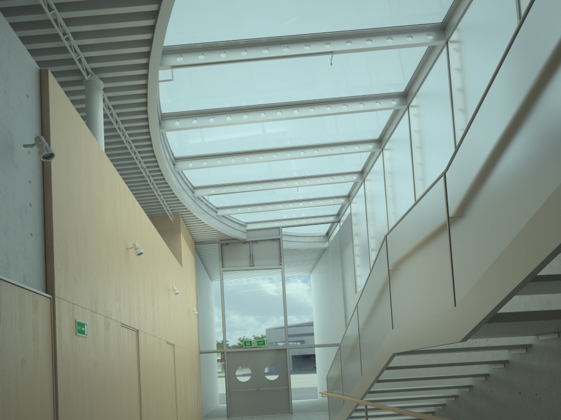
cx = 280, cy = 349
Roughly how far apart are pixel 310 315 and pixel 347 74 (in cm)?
817

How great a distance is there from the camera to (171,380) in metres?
9.66

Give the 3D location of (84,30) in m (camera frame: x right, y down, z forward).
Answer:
(-2.22, -3.61, 5.27)

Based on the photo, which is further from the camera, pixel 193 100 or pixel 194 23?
pixel 193 100

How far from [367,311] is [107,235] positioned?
3.34m

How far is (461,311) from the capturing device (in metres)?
3.20

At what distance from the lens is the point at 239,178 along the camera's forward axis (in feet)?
37.1

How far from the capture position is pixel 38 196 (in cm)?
399

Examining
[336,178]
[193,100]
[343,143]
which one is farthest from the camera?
[336,178]

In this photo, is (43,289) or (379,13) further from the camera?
(379,13)

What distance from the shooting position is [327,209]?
14628 mm

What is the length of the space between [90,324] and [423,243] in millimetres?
3418

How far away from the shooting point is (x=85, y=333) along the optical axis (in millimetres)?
4713

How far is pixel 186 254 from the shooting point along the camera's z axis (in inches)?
504

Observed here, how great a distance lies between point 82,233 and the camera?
15.8 ft

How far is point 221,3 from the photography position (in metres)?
5.76

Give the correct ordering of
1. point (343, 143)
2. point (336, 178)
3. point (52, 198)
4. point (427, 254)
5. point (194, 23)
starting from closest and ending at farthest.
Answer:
point (427, 254)
point (52, 198)
point (194, 23)
point (343, 143)
point (336, 178)

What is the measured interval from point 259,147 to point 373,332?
6036 millimetres

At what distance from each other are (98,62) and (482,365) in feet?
20.5

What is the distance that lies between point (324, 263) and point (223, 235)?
334 cm

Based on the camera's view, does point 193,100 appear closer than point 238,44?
No

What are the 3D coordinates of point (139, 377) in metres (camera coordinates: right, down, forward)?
(-2.09, 0.43, 6.93)

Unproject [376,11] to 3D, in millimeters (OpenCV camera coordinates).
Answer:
(1286, -4546, 6262)
